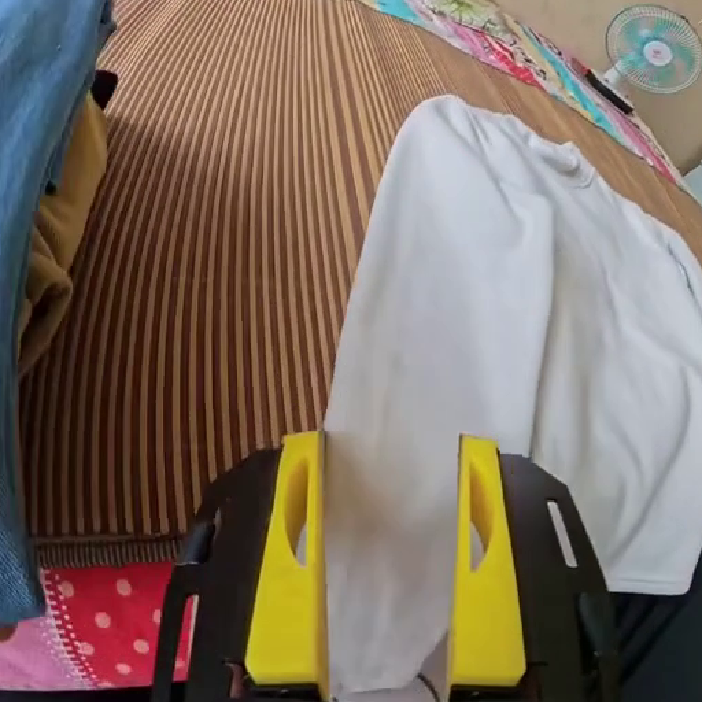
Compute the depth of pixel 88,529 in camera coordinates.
6.2 in
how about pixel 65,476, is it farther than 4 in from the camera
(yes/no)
Yes
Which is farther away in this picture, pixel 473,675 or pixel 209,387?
Pixel 209,387
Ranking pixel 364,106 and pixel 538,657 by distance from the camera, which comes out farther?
Pixel 364,106
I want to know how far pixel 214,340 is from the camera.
9.0 in
